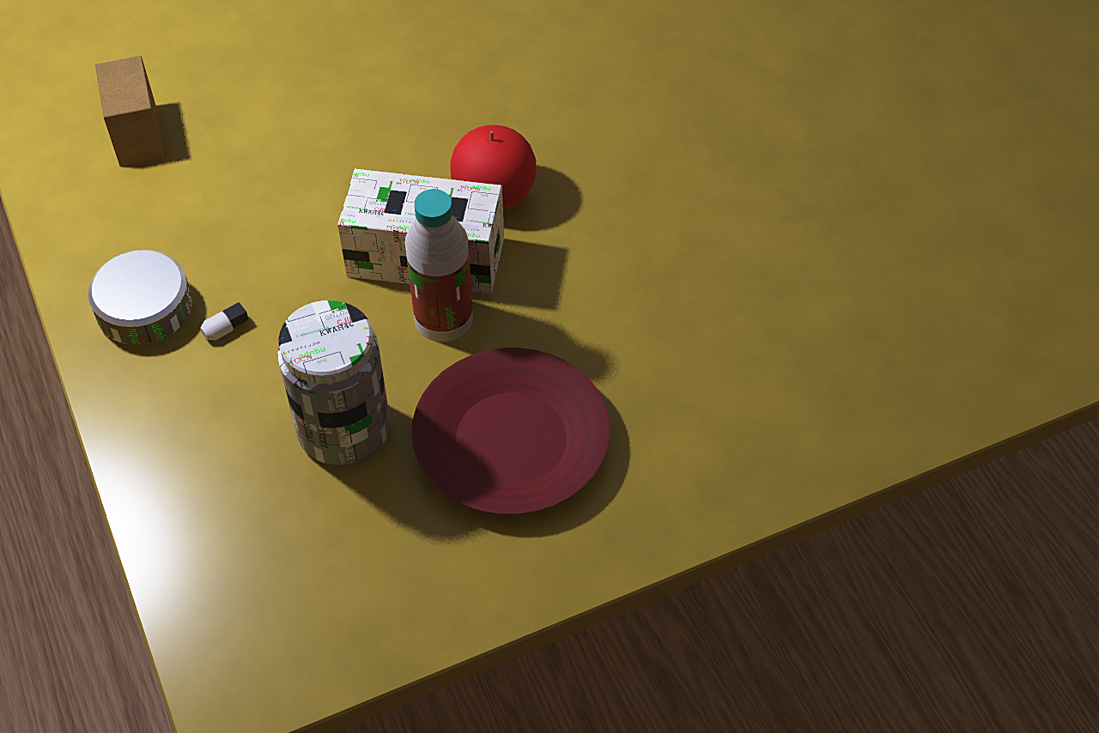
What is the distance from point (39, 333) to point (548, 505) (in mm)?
1222

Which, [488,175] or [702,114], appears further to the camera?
[702,114]

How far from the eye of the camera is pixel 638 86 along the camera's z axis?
154.7 centimetres

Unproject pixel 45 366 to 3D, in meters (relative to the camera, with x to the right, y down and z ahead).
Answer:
(-0.706, -0.001, 2.187)

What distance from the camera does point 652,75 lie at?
61.24 inches

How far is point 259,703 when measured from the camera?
1172mm

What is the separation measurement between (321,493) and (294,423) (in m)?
0.061

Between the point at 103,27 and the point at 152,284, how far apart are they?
0.382m

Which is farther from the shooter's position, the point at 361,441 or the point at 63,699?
the point at 63,699

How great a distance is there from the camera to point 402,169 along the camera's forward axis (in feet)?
4.869

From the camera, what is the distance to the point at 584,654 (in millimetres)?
1930

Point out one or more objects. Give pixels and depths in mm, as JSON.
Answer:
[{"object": "plug", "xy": [224, 322], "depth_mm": 1359}, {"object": "plate", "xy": [510, 430], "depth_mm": 1308}]

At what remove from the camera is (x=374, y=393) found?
4.060 feet

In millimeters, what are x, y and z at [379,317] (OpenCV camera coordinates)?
(-150, -44, 1382)

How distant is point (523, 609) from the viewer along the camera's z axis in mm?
1216

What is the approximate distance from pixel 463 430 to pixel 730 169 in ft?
1.261

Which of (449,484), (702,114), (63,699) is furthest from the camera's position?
(63,699)

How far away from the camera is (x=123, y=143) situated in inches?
57.67
